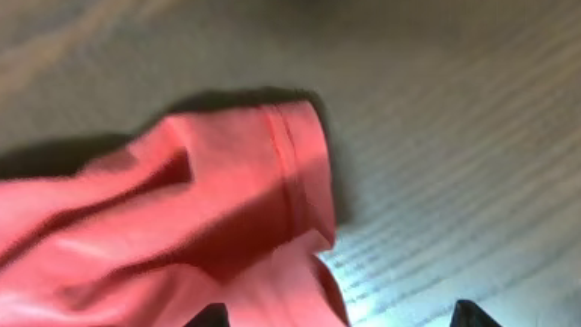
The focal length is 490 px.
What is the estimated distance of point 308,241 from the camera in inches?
7.62

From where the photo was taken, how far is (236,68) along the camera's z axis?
193mm

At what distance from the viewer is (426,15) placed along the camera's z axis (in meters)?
0.180

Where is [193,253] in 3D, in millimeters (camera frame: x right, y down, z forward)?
(-38, 37, 203)

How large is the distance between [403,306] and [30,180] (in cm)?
16.0

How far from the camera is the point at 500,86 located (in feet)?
0.593

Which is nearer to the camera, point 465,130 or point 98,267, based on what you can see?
point 465,130

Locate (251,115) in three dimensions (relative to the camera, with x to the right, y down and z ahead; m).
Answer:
(-0.015, -0.019, 0.194)

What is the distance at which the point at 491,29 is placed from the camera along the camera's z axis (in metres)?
0.178

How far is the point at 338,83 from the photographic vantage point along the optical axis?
18.9cm

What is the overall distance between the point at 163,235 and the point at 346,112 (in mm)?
88

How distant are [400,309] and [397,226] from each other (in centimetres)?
3.6

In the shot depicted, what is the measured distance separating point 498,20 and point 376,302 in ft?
0.402

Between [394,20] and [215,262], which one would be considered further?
[215,262]

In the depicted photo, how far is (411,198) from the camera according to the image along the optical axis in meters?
0.193

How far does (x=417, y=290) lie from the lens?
0.200 m

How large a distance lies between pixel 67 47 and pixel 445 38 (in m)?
0.147

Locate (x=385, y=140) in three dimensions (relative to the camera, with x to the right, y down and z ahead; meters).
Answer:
(0.038, -0.009, 0.190)

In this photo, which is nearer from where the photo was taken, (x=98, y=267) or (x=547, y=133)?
(x=547, y=133)

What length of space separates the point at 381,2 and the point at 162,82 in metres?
0.090

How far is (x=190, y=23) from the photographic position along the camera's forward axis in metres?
0.192
